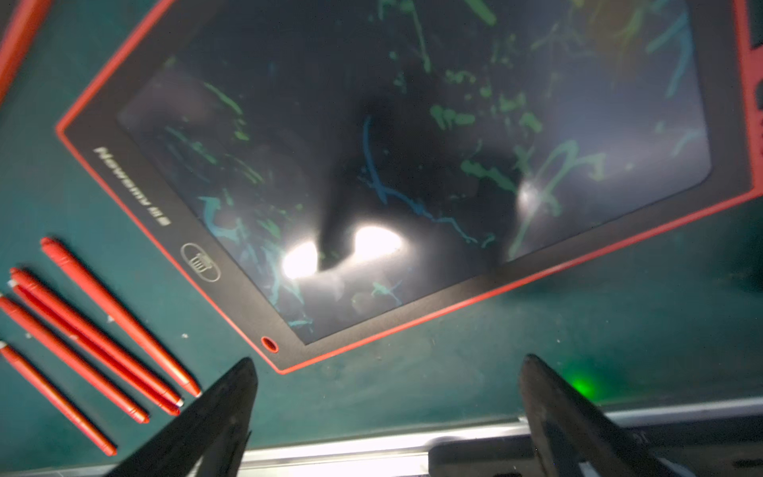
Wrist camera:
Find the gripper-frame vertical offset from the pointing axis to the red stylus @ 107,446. Down: 15.6 centimeters
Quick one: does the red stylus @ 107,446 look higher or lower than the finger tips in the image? Lower
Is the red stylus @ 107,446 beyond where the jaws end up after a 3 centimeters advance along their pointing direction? Yep
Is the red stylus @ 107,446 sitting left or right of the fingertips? left
